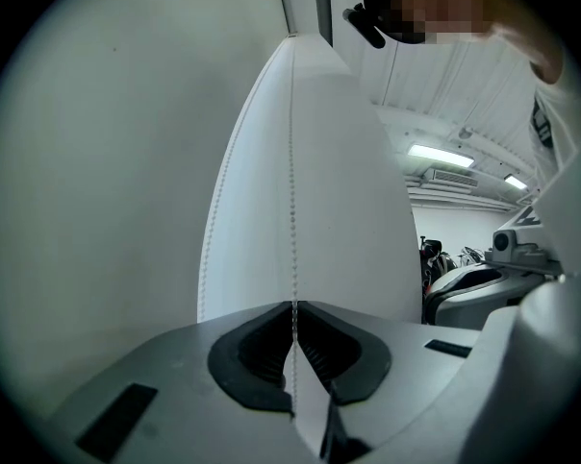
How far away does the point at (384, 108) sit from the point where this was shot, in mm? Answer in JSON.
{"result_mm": 1104}
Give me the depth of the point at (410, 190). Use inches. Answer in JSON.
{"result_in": 85.5}
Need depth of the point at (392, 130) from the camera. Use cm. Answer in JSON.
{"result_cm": 139.8}
